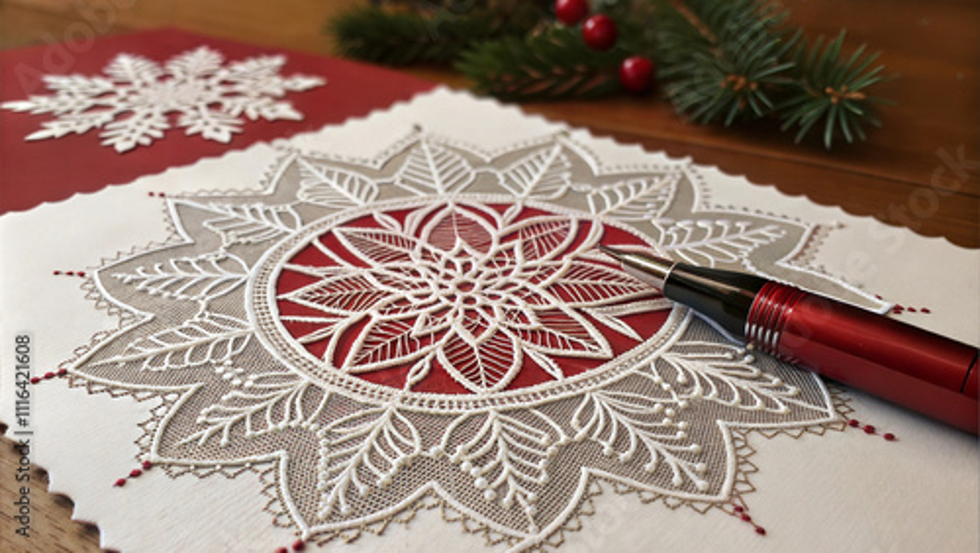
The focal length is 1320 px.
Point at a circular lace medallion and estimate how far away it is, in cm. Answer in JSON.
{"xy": [453, 301], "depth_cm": 25.9}
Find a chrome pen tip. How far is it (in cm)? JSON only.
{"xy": [641, 265], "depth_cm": 25.6}
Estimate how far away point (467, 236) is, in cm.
28.2
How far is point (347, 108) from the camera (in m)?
0.352
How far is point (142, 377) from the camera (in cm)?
23.7
